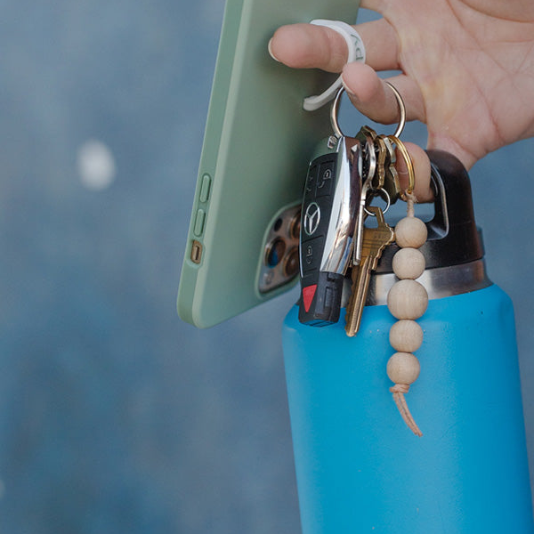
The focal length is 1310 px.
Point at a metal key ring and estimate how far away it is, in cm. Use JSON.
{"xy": [398, 101], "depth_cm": 51.5}
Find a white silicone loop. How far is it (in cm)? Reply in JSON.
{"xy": [351, 59], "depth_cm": 51.3}
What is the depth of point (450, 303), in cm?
47.7
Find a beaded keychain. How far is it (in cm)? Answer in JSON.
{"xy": [406, 300], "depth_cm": 45.9}
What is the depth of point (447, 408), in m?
0.47
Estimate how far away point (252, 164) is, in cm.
50.8
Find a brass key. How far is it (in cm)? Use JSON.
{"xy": [366, 268], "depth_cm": 47.1}
